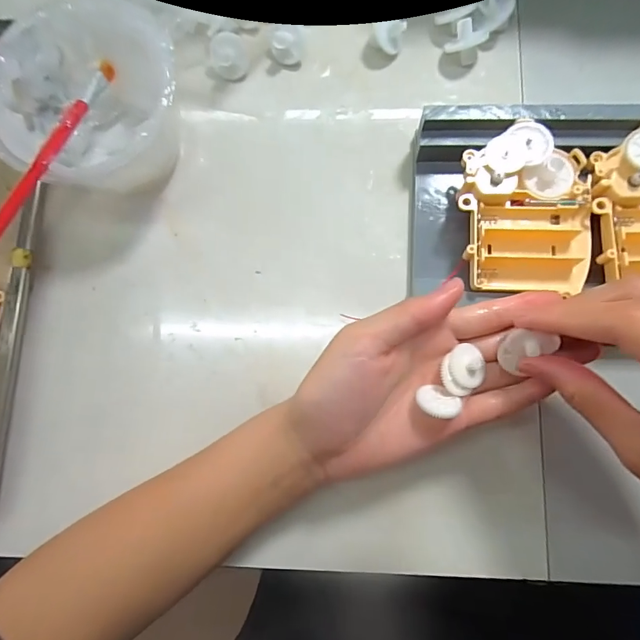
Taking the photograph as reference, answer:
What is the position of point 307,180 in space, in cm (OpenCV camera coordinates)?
(-0.9, -9.6, 28.7)

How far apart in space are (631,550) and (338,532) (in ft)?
0.564

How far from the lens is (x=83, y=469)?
27.4 centimetres

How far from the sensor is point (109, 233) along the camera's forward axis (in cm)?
28.6

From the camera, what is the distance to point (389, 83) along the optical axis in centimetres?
29.6

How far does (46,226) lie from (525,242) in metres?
0.311

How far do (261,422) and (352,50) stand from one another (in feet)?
0.874

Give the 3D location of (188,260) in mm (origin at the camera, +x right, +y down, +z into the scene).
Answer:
(-90, -41, 285)

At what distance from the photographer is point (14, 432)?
10.73 inches

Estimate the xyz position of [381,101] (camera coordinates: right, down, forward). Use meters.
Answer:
(0.044, -0.155, 0.294)

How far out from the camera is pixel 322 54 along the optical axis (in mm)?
300

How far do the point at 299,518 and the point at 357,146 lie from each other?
247 millimetres

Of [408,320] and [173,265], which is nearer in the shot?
[408,320]

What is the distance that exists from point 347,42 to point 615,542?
37.1cm

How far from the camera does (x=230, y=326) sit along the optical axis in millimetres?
278

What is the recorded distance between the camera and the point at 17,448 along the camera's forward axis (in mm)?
272

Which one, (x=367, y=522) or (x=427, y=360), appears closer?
(x=427, y=360)

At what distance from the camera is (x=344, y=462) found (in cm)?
21.3

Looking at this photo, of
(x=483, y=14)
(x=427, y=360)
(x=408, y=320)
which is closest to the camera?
(x=408, y=320)

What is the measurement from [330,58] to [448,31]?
84mm

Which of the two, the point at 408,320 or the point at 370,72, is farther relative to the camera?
the point at 370,72

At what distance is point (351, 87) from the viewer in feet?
0.974

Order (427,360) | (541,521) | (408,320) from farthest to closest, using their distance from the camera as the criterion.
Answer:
(541,521)
(427,360)
(408,320)
